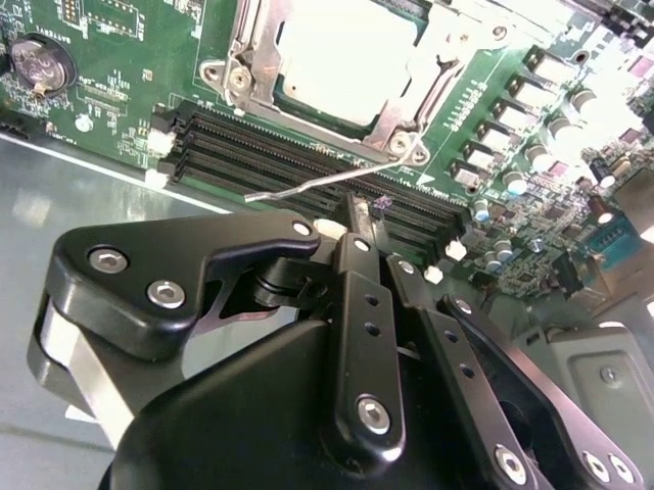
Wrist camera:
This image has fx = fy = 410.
What's the z-distance of point (264,261) from the camera?

about 4.1 inches

Depth ordering question: point (548,327) in front of point (143,339) relative to the camera? Yes or no?

no

Of point (533,389) and point (553,84), which one is farther from the camera?

point (553,84)

please estimate depth for point (157,231)

about 3.3 inches

Estimate the distance between the camera and point (141,60).

about 6.4 inches

how far is it point (553,84) to point (533,389)

about 4.6 inches

